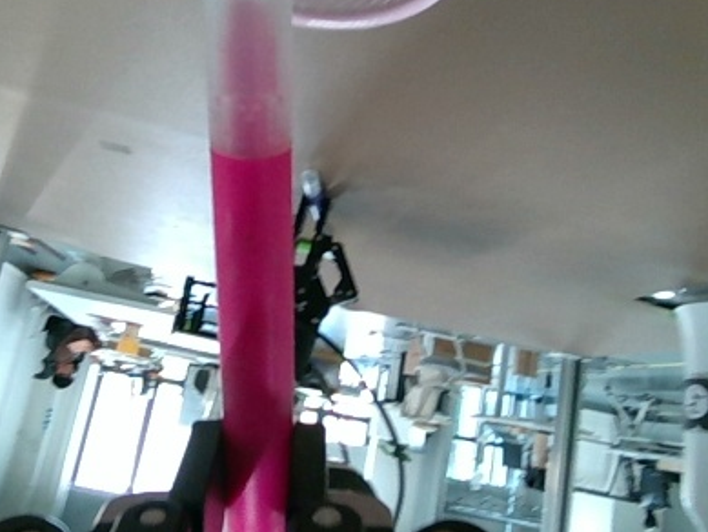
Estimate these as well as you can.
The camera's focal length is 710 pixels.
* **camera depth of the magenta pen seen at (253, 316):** 132 millimeters
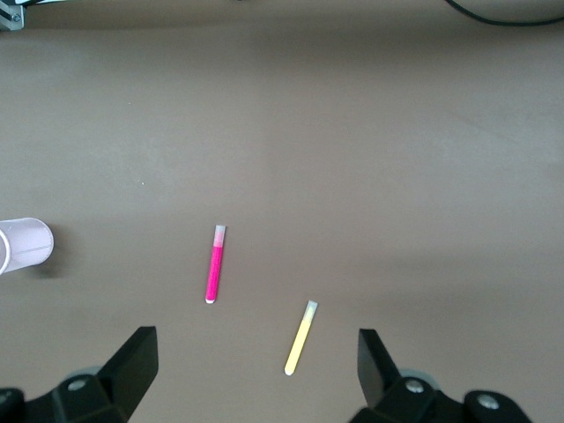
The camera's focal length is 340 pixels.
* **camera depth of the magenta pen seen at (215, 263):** 574 millimeters
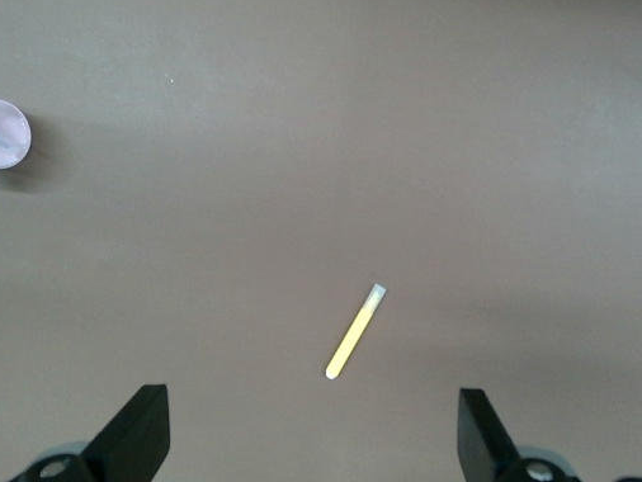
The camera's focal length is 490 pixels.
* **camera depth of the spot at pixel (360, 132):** 581 millimeters
